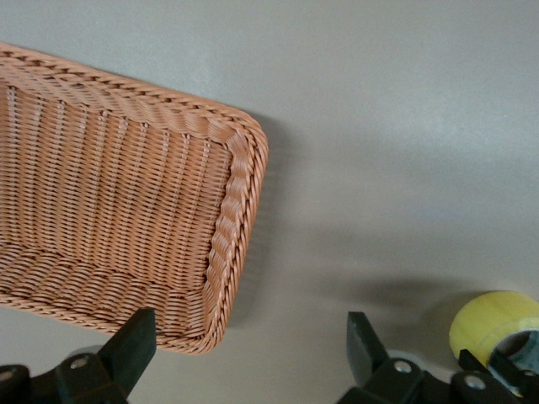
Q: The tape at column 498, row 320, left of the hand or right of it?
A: Right
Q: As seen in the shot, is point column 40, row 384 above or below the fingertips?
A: Below
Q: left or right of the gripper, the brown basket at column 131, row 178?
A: Left
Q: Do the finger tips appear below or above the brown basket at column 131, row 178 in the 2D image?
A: Below
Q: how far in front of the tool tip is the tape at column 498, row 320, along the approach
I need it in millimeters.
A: Approximately 164 mm
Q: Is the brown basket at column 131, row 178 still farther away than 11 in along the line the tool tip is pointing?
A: No
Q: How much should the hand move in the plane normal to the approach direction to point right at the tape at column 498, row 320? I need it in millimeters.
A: Right by 244 mm, down by 71 mm
